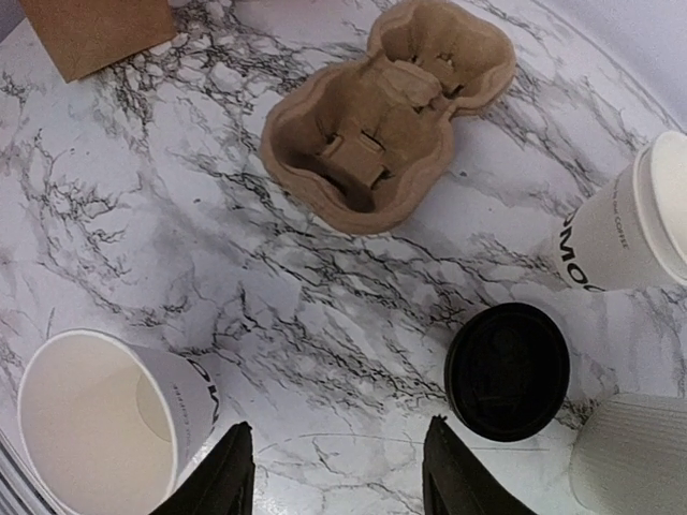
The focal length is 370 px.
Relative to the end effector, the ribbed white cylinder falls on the right.
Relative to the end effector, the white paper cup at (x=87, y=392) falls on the left.
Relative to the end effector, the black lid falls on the right.
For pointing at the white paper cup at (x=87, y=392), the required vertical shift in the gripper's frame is down.
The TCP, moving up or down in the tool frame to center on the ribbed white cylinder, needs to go 11 centimeters down.
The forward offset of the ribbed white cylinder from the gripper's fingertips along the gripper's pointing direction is 4 centimeters.
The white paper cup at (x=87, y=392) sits 16 centimeters from the camera.
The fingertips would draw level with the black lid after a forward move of 10 centimeters.
